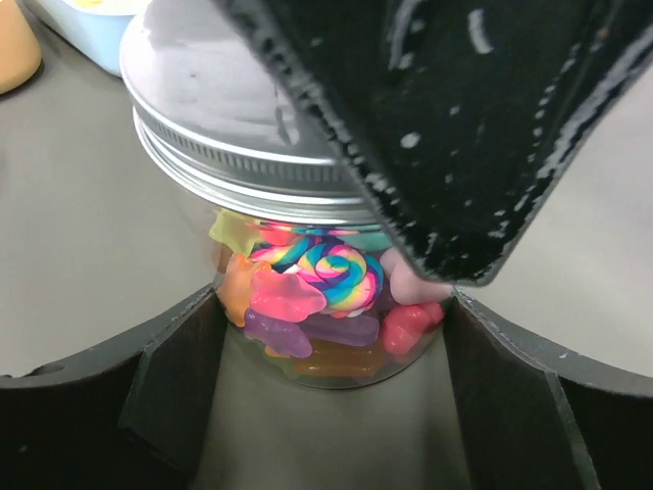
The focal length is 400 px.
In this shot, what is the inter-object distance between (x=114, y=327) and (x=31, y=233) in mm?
65

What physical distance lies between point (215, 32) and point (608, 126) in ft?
0.687

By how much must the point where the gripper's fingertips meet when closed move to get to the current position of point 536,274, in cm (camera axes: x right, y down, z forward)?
(8.1, -0.8, 0.9)

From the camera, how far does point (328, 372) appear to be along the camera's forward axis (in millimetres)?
123

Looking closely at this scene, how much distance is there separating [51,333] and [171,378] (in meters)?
0.076

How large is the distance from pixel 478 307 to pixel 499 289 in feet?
0.134

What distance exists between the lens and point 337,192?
70 millimetres

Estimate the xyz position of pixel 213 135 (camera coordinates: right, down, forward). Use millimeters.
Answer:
(-20, -19, 67)

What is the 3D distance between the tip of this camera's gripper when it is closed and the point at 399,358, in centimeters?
3.5

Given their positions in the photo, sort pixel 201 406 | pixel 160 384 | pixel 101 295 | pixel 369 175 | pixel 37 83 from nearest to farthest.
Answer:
pixel 369 175, pixel 160 384, pixel 201 406, pixel 101 295, pixel 37 83

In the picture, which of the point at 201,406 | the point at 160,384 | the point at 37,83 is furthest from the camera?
the point at 37,83

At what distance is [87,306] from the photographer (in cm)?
14.9

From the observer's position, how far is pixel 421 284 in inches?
4.12

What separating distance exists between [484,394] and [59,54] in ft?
0.974

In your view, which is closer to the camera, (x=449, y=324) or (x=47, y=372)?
(x=47, y=372)

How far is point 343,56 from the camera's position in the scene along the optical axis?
47 millimetres

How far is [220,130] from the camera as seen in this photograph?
0.067 meters

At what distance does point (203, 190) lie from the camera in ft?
0.253

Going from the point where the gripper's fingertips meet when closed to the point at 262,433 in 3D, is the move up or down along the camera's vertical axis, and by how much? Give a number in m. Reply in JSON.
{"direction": "down", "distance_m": 0.041}

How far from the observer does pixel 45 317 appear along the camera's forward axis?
146 millimetres

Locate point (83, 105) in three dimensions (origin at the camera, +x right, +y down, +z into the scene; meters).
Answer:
(-0.137, -0.077, 0.218)

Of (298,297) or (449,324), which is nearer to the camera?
(298,297)

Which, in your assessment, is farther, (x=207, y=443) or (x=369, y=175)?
(x=207, y=443)

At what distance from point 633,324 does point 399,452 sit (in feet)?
0.325

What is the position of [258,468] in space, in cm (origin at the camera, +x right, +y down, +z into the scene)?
(-2.2, 6.8, 12.1)

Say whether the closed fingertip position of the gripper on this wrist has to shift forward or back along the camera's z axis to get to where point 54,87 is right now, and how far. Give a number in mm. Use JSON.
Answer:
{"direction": "forward", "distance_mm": 77}

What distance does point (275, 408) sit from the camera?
131 millimetres
